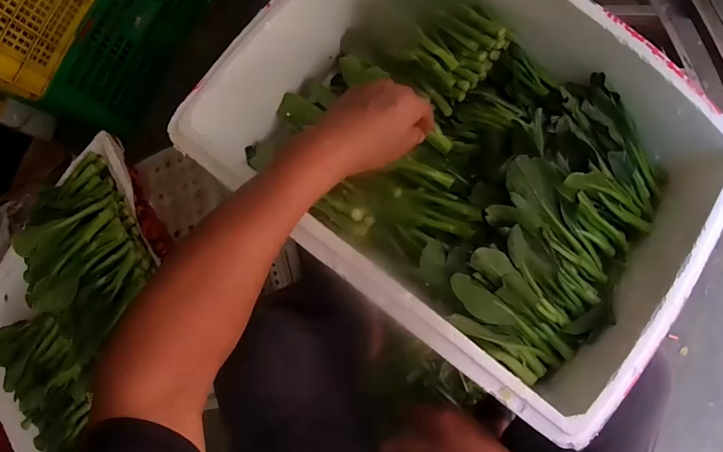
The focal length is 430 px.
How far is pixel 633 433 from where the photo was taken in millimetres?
378

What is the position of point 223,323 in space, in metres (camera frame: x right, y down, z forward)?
(-0.100, 0.068, 0.290)

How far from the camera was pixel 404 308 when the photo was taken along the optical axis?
380mm

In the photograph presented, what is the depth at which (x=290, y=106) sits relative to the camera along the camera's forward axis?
57.8 centimetres

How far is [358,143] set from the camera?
0.357 m

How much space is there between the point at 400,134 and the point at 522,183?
6.84 inches

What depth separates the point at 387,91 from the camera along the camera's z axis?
37.0 cm

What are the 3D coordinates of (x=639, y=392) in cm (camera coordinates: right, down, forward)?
(32.4, 18.5, 38.7)

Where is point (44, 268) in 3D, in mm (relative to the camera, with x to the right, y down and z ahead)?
(-448, 42, 474)

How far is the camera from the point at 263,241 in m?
0.311

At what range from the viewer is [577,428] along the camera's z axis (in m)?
0.336

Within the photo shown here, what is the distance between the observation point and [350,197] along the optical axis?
21.59 inches

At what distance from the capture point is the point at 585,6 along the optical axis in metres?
0.399
